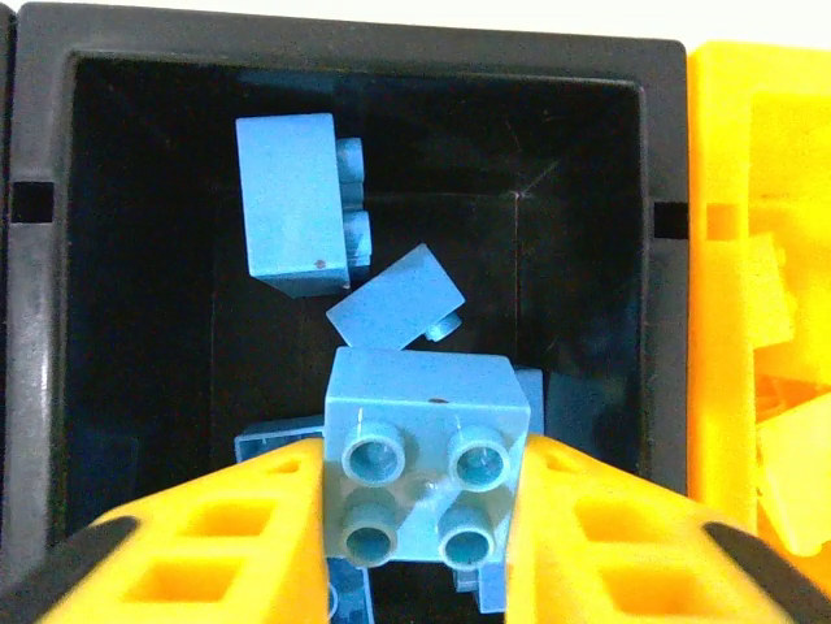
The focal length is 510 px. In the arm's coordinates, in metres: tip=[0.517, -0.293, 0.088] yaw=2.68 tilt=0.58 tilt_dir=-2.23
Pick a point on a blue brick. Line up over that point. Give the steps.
Blue brick: pixel (427, 404)
Going straight down, the gripper lands at: (418, 468)
Error right in the picture ≈ 0.000 m
Error up in the picture ≈ 0.013 m
Picture right, in the arm's axes = (cos(yaw), sin(yaw)) = (cos(2.68), sin(2.68)) = (-0.895, 0.445)
Picture up, in the arm's axes = (-sin(yaw), cos(yaw)) = (-0.445, -0.895)
Move = error right * picture right + error up * picture up = 0.000 * (-0.895, 0.445) + 0.013 * (-0.445, -0.895) = (-0.006, -0.012) m
New position = tip + move = (0.517, -0.293) + (-0.006, -0.012) = (0.511, -0.305) m
Length of the move = sqrt((-0.006)^2 + (-0.012)^2) = 0.013 m
Lined up to begin with (within 0.02 m)? 0.013 < 0.02, so yes
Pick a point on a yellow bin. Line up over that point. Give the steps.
Yellow bin: pixel (727, 260)
Going straight down, the gripper lands at: (418, 468)
Error right in the picture ≈ 0.056 m
Error up in the picture ≈ 0.039 m
Picture right, in the arm's axes = (cos(yaw), sin(yaw)) = (cos(2.68), sin(2.68)) = (-0.895, 0.445)
Picture up, in the arm's axes = (-sin(yaw), cos(yaw)) = (-0.445, -0.895)
Move = error right * picture right + error up * picture up = 0.056 * (-0.895, 0.445) + 0.039 * (-0.445, -0.895) = (-0.067, -0.010) m
New position = tip + move = (0.517, -0.293) + (-0.067, -0.010) = (0.450, -0.303) m
Length of the move = sqrt((-0.067)^2 + (-0.010)^2) = 0.068 m
Lined up to begin with (within 0.02 m)? 0.068 >= 0.02, so no
